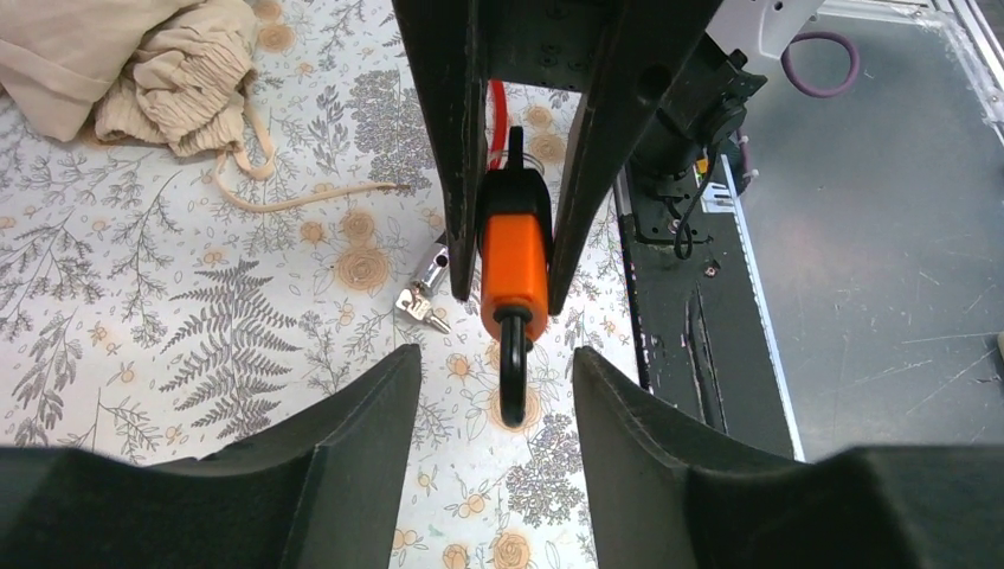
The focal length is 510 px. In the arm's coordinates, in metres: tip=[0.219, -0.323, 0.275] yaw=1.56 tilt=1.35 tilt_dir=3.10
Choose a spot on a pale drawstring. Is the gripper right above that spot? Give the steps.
Pale drawstring: pixel (259, 172)
Spot straight below the gripper: (497, 353)
Gap right in the picture ≈ -0.188 m
Gap up in the picture ≈ 0.246 m
Picture right, in the arm's axes = (cos(yaw), sin(yaw)) = (cos(1.56), sin(1.56)) = (0.011, 1.000)
Picture up, in the arm's axes = (-sin(yaw), cos(yaw)) = (-1.000, 0.011)
Move = gap right × picture right + gap up × picture up = -0.188 × (0.011, 1.000) + 0.246 × (-1.000, 0.011) = (-0.248, -0.185) m
Target = tip + move = (0.219, -0.323) + (-0.248, -0.185) = (-0.029, -0.508) m
Length of the move = √((-0.248)² + (-0.185)²) = 0.309 m
Lined up (within 0.02 m)? 0.309 ≥ 0.02, so no
